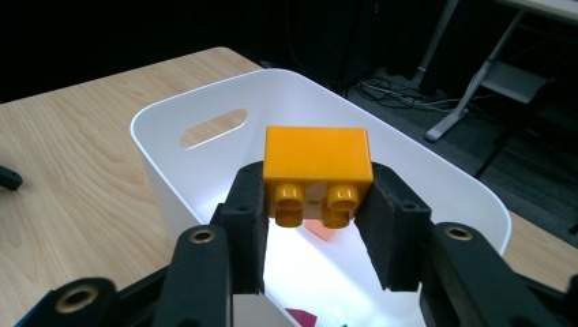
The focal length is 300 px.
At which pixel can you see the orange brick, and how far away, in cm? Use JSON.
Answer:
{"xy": [318, 169], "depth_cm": 8.8}

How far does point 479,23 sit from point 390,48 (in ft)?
1.724

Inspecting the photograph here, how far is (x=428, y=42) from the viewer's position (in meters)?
1.959

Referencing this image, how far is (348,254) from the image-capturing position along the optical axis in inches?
12.93

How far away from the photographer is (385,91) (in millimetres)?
1985

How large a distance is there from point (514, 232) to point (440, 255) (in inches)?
17.20

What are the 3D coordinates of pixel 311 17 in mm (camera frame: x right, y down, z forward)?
(119, -741, 1480)

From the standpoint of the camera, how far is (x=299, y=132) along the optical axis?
0.097 m

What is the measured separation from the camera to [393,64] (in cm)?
211.1

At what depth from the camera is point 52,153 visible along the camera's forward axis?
1.251 ft

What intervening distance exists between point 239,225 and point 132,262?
280 millimetres

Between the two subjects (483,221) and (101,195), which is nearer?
(483,221)

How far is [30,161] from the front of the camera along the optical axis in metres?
0.368

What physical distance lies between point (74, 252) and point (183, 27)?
107.5 centimetres

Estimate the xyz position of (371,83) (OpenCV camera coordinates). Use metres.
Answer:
(0.572, -0.553, 2.020)

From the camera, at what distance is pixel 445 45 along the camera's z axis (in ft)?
5.976

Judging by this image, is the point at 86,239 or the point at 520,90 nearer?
the point at 86,239

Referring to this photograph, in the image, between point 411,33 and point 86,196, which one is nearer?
point 86,196
